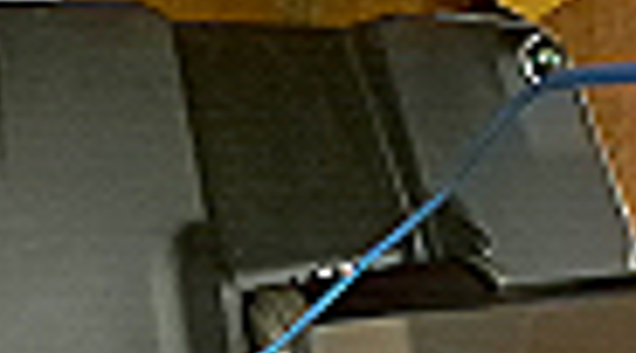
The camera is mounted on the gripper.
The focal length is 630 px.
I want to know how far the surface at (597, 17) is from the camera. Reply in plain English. The surface at (597, 17) sits 1088 mm from the camera.
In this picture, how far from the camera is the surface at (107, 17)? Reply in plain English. The range from the camera to the surface at (107, 17) is 475 mm.
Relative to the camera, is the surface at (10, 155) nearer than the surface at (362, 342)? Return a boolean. False
